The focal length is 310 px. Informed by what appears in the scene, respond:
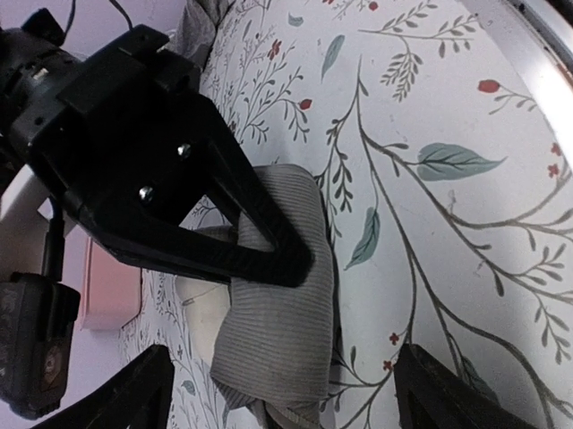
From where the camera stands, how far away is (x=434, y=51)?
0.105 m

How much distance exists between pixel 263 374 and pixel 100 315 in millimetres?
373

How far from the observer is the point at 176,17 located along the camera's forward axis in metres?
0.650

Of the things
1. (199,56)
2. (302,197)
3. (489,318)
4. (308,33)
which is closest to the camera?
(489,318)

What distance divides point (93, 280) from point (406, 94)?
0.414 m

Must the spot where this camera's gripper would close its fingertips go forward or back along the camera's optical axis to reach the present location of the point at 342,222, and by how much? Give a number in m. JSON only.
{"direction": "forward", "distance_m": 0.039}

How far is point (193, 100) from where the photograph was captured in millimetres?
110

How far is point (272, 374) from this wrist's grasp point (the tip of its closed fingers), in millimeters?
6

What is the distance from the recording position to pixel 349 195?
5.21 inches

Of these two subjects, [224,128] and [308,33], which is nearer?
[224,128]

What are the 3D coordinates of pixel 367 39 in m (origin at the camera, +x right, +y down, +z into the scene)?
(0.043, -0.088, 0.137)

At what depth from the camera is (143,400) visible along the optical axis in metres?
0.072

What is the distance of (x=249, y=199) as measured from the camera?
0.114 metres

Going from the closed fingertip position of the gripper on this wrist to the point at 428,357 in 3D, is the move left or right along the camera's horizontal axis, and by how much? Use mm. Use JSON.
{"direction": "right", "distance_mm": 44}

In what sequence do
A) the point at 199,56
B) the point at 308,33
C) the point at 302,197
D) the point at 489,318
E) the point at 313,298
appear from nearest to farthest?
the point at 489,318
the point at 313,298
the point at 302,197
the point at 308,33
the point at 199,56

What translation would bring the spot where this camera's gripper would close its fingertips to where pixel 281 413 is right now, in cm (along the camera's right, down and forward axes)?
(-0.1, 2.3, 0.1)

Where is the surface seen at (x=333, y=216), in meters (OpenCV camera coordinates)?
(0.023, 0.003, 0.138)

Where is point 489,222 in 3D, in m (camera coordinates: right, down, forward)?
(0.065, 0.004, 0.082)

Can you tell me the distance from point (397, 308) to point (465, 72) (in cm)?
9.3

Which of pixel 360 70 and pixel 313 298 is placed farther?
pixel 360 70

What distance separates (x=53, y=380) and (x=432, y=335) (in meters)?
0.143

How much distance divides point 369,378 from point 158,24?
2.848 ft

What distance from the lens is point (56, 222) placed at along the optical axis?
0.101 metres

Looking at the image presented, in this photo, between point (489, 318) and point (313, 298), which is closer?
point (489, 318)

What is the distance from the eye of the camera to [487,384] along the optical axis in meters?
0.070

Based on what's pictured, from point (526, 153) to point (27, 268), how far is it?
18.3 centimetres

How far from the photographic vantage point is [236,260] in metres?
0.104
